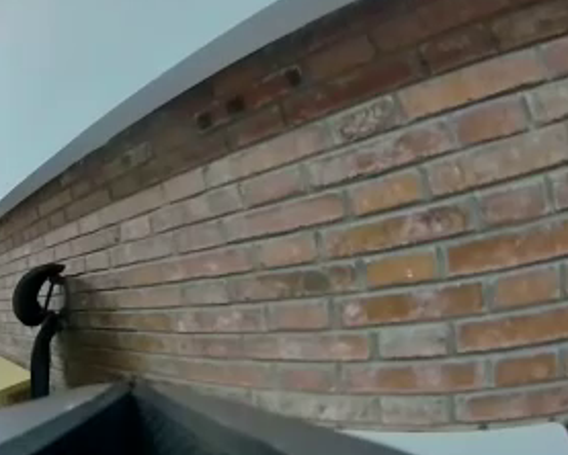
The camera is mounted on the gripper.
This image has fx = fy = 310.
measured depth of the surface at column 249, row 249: 0.569 meters
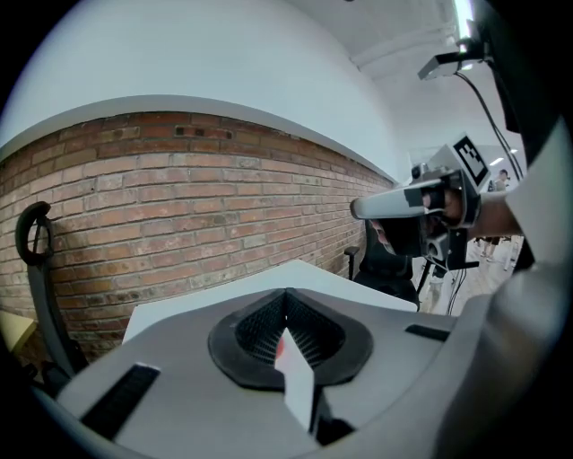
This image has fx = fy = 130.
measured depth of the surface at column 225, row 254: 0.506 meters
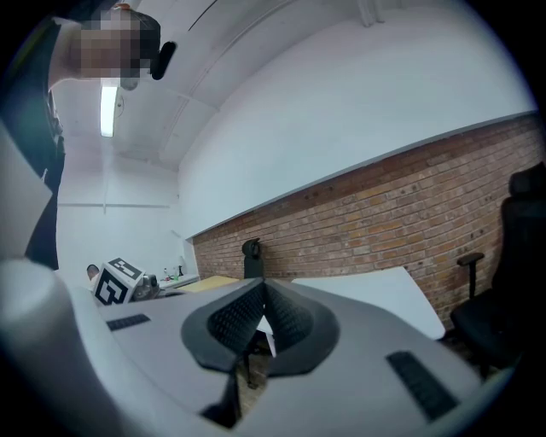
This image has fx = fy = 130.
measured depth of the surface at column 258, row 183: 1.004 meters
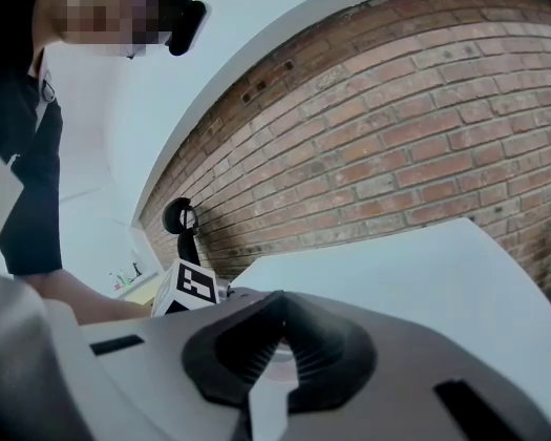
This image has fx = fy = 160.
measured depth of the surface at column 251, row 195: 0.622 meters
